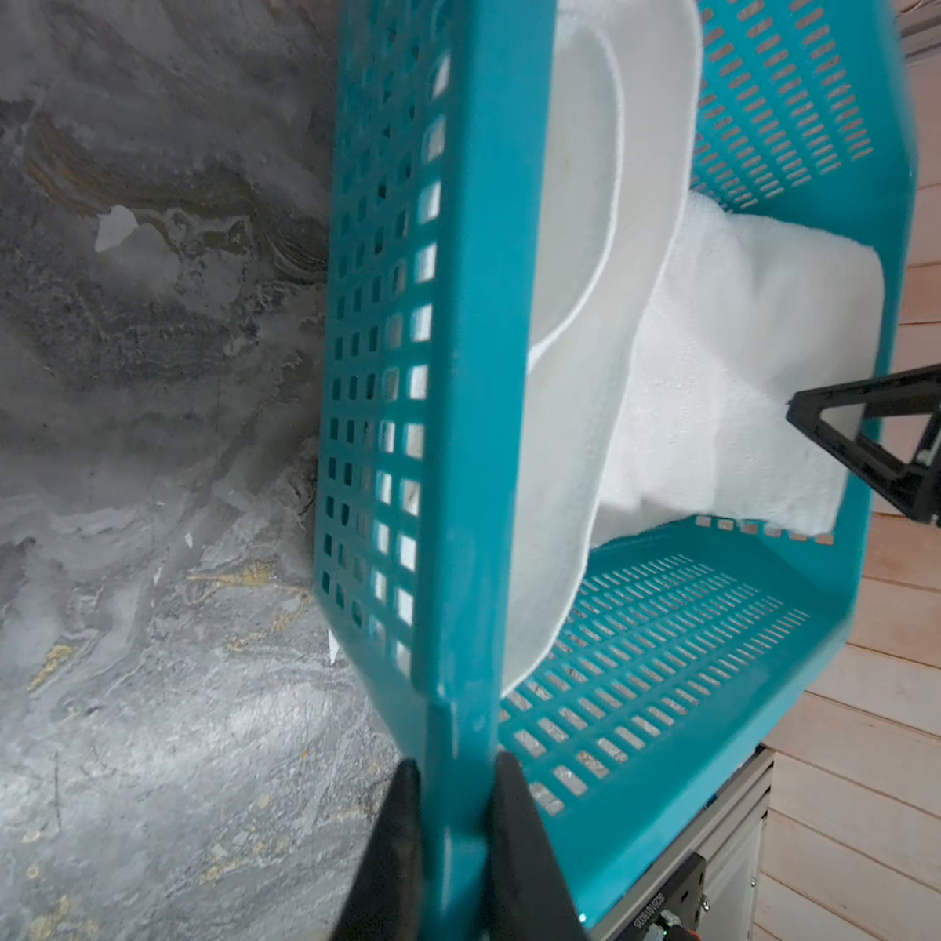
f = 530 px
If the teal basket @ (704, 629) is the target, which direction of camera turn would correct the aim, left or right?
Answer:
right
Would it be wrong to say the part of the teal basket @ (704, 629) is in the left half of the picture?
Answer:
yes
